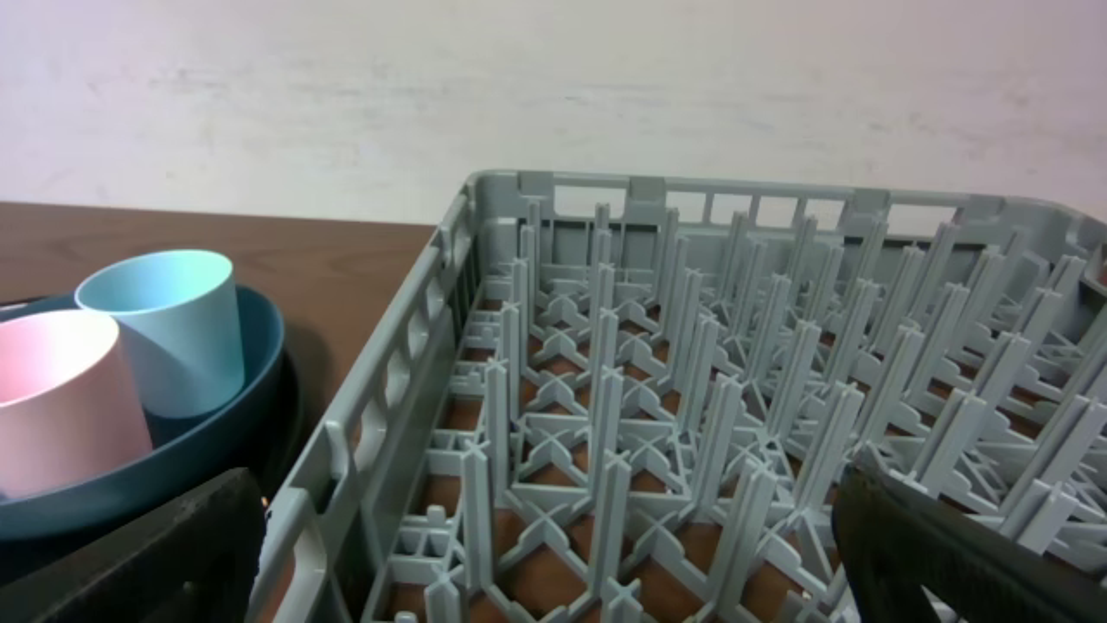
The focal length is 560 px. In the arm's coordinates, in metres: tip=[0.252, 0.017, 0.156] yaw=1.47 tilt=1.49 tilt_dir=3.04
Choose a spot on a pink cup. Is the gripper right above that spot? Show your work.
Pink cup: at (75, 433)
Going straight down, the gripper lands: below the picture
Offset right in the picture ≈ -0.207 m
Offset up in the picture ≈ 0.118 m
Picture right, in the arm's axes = (cos(yaw), sin(yaw)) = (cos(1.47), sin(1.47)) = (0.101, 0.995)
Picture up, in the arm's axes = (-sin(yaw), cos(yaw)) = (-0.995, 0.101)
Move = offset right × picture right + offset up × picture up = -0.207 × (0.101, 0.995) + 0.118 × (-0.995, 0.101) = (-0.138, -0.194) m
New position = tip + move = (0.252, 0.017) + (-0.138, -0.194) = (0.114, -0.177) m
Distance to move = √((-0.138)² + (-0.194)²) = 0.238 m
Lined up (within 0.02 m)? 0.238 ≥ 0.02, so no
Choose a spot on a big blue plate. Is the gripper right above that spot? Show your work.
Big blue plate: at (198, 440)
Going straight down, the gripper lands: below the picture
Offset right in the picture ≈ -0.171 m
Offset up in the picture ≈ 0.140 m
Picture right, in the arm's axes = (cos(yaw), sin(yaw)) = (cos(1.47), sin(1.47)) = (0.101, 0.995)
Picture up, in the arm's axes = (-sin(yaw), cos(yaw)) = (-0.995, 0.101)
Move = offset right × picture right + offset up × picture up = -0.171 × (0.101, 0.995) + 0.140 × (-0.995, 0.101) = (-0.157, -0.156) m
New position = tip + move = (0.252, 0.017) + (-0.157, -0.156) = (0.095, -0.139) m
Distance to move = √((-0.157)² + (-0.156)²) = 0.221 m
Lined up (within 0.02 m)? 0.221 ≥ 0.02, so no
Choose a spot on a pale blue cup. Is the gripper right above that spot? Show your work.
Pale blue cup: at (198, 317)
Going straight down, the gripper lands: below the picture
Offset right in the picture ≈ -0.196 m
Offset up in the picture ≈ 0.203 m
Picture right, in the arm's axes = (cos(yaw), sin(yaw)) = (cos(1.47), sin(1.47)) = (0.101, 0.995)
Picture up, in the arm's axes = (-sin(yaw), cos(yaw)) = (-0.995, 0.101)
Move = offset right × picture right + offset up × picture up = -0.196 × (0.101, 0.995) + 0.203 × (-0.995, 0.101) = (-0.222, -0.175) m
New position = tip + move = (0.252, 0.017) + (-0.222, -0.175) = (0.030, -0.158) m
Distance to move = √((-0.222)² + (-0.175)²) = 0.283 m
Lined up (within 0.02 m)? 0.283 ≥ 0.02, so no
